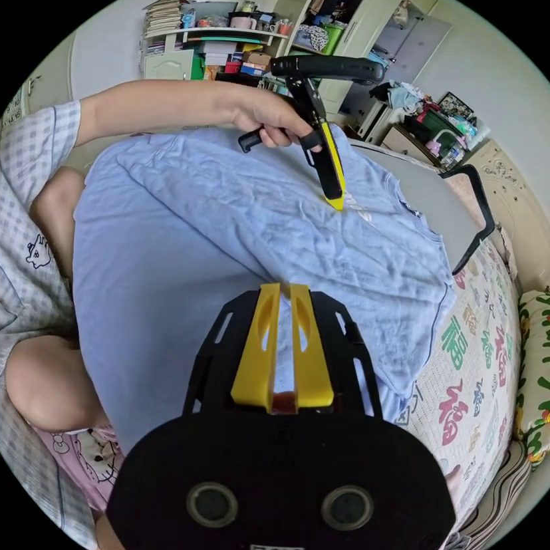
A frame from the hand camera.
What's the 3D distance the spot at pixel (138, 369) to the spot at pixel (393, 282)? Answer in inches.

14.5

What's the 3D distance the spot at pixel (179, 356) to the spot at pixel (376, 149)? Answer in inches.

37.9

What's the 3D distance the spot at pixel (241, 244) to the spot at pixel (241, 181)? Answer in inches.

5.1

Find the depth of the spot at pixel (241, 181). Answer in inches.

11.2

